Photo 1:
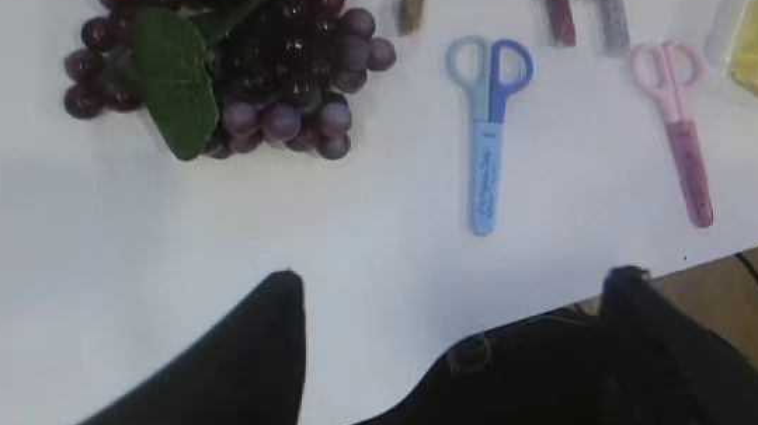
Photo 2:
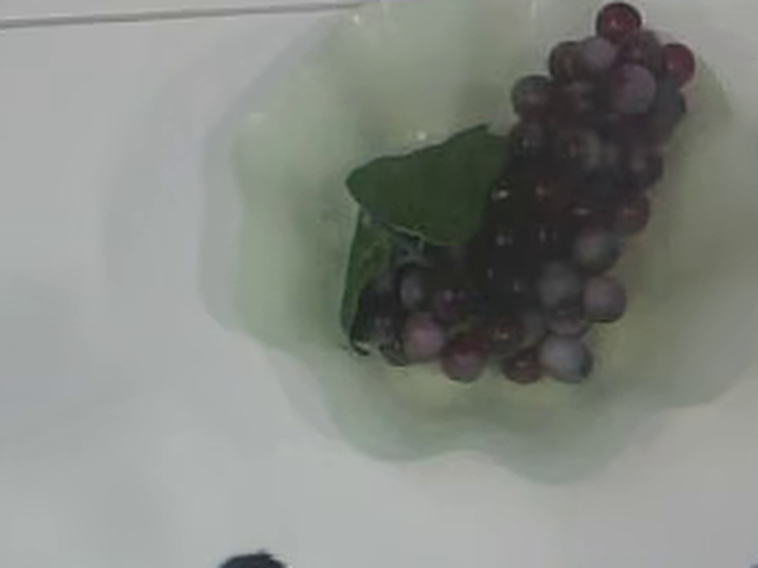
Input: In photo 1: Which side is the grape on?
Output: left
